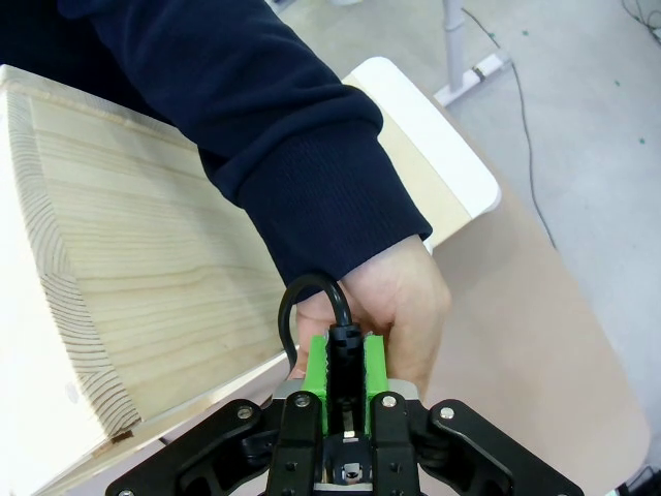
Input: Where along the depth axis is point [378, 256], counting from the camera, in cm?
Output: 16.7 cm
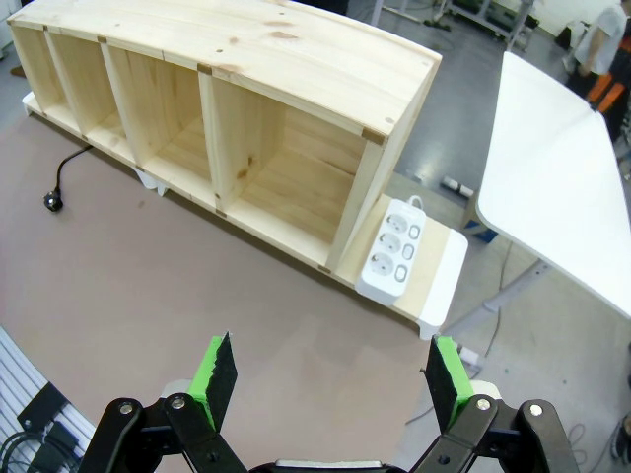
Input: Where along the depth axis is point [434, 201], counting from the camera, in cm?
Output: 200.6 cm
